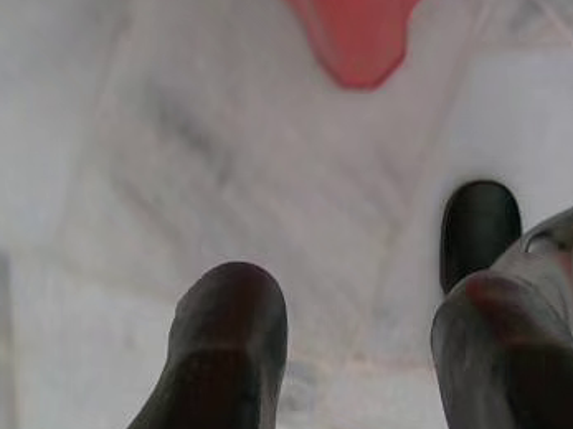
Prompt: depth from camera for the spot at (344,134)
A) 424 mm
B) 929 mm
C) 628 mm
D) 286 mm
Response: C

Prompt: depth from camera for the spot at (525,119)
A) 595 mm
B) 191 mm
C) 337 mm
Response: A

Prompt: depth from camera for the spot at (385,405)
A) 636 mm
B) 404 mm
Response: A

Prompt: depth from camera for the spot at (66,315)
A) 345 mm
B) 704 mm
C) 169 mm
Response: B

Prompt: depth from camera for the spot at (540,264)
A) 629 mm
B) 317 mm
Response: B

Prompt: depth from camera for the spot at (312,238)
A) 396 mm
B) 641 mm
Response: B

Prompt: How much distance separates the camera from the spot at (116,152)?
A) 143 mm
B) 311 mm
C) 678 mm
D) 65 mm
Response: C

